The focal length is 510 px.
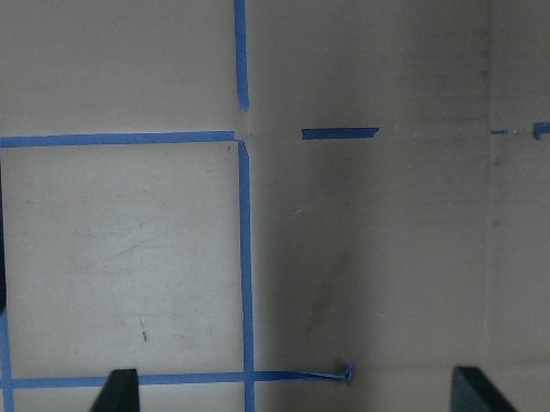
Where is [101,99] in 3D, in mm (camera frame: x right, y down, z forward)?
(-164, -101, 476)

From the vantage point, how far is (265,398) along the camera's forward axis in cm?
52.1

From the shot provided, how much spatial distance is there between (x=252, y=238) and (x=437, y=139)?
202 millimetres

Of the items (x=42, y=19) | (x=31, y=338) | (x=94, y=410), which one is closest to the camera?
(x=94, y=410)

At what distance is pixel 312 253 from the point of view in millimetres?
504

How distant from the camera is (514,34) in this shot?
485 mm

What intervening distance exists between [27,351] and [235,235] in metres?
0.238

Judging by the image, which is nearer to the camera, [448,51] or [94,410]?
[94,410]

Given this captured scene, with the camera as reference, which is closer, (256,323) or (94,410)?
(94,410)

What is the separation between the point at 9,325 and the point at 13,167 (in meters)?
0.156

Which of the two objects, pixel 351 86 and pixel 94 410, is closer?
pixel 94 410

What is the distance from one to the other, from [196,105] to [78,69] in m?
0.115

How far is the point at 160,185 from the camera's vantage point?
1.603 ft

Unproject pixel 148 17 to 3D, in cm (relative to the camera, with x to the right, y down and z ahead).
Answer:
(-11.8, -17.7, 46.7)

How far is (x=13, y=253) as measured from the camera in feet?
1.610

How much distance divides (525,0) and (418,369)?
1.226ft

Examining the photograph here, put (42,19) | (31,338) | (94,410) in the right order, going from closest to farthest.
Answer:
(94,410) → (42,19) → (31,338)

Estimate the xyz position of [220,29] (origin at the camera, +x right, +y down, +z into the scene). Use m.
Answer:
(-0.051, -0.166, 0.472)

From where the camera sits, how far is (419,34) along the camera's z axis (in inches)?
18.93

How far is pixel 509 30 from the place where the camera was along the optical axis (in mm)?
484

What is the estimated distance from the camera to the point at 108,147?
1.580 ft

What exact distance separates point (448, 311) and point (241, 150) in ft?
0.853

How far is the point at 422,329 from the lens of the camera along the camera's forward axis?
20.43 inches
